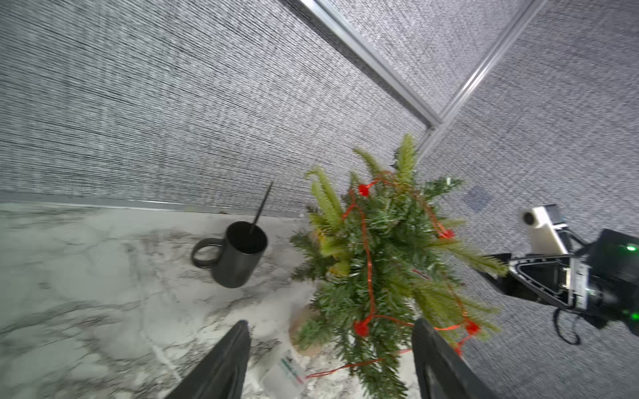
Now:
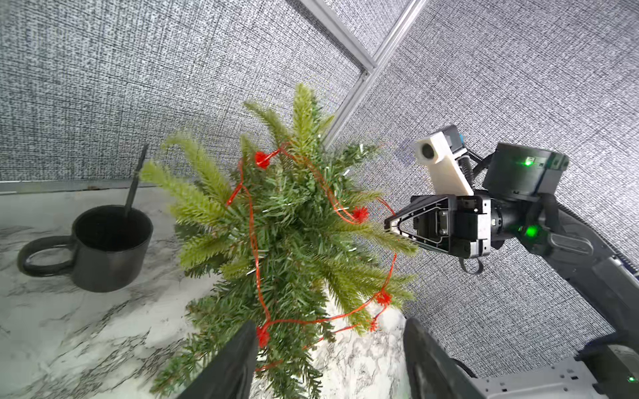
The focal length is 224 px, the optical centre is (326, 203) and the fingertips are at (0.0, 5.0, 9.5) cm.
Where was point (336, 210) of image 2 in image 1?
[427, 230]
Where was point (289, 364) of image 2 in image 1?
[382, 362]
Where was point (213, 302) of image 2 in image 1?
[332, 289]
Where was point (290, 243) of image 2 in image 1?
[391, 251]
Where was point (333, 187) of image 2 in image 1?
[424, 211]
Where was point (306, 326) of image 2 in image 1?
[401, 327]
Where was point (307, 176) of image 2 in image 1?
[404, 200]
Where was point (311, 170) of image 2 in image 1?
[408, 195]
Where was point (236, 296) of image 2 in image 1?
[345, 290]
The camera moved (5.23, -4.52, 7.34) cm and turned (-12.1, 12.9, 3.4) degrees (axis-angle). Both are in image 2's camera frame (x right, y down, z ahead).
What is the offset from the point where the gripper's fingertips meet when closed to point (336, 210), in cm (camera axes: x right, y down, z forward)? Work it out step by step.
Same point in image 1: (427, 230)
Lens distortion: small
With the camera's turn undone = (427, 230) rotated by (12.1, -12.9, -3.4) degrees = (371, 178)
Disparity in x = 371 − 336 = 35 px
Pixels from centre = 371 − 326 = 45 px
Depth = (focal length × move right − pixels from centre × move ahead) ÷ disparity = (224 × 5.23 − 45 × 7.34) ÷ 35 = (1171.52 − 330.3) ÷ 35 = 841.22 ÷ 35 = 24.0 cm
Right of the camera = (x − centre x) × depth ÷ focal length = (336 − 326) × 24.0 ÷ 224 = 1.1 cm
Down from the camera = (y − centre y) × depth ÷ focal length = (210 − 203) × 24.0 ÷ 224 = 0.8 cm
From the fingertips = (right, down, depth) − fingertips = (1.1, 0.8, 24.0) − (0.0, 5.0, 9.5) = (1.1, -4.2, 14.5) cm
Is that point where the fingertips would close? no
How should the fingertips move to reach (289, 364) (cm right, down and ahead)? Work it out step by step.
Same point in image 1: (382, 362)
Lens distortion: small
With the camera's turn undone = (382, 362) rotated by (12.1, -12.9, -3.4) degrees = (334, 294)
Disparity in y = 294 − 364 = -70 px
Pixels from centre = 294 − 203 = 91 px
Depth = (focal length × move down − pixels from centre × move ahead) ÷ disparity = (224 × (-4.52) − 91 × 7.34) ÷ (-70) = (-1012.48 − 667.94) ÷ (-70) = -1680.42 ÷ (-70) = 24.0 cm
Right of the camera ≈ -3.9 cm
Down from the camera ≈ 16.3 cm
From the fingertips = (right, down, depth) − fingertips = (-3.9, 16.3, 24.0) − (0.0, 5.0, 9.5) = (-3.9, 11.3, 14.5) cm
Is that point where the fingertips would close? no
